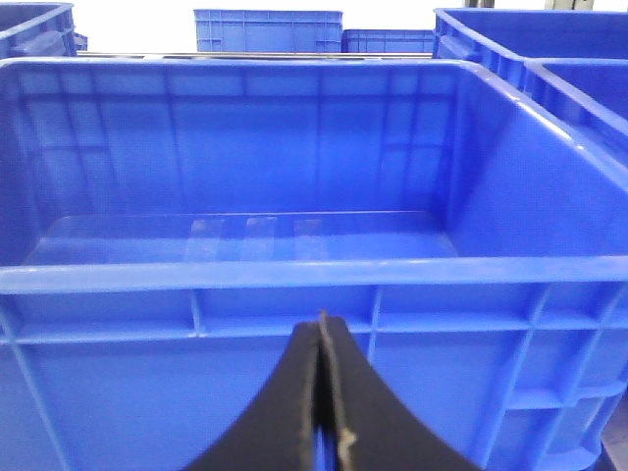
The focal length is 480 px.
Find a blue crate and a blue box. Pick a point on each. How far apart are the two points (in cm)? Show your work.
Blue crate: pixel (223, 29), depth: about 141.3 cm
Blue box: pixel (33, 28), depth: about 57.9 cm
Difference in the image plane: about 34.1 cm
Depth difference = 141.3 - 57.9 = 83.4 cm
Distance = sqrt(difference in the image plane^2 + depth difference^2) = sqrt(34.1^2 + 83.4^2) = 90.1 cm
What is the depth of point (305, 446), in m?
0.07
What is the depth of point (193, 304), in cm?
17.8
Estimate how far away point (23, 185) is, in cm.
44.1
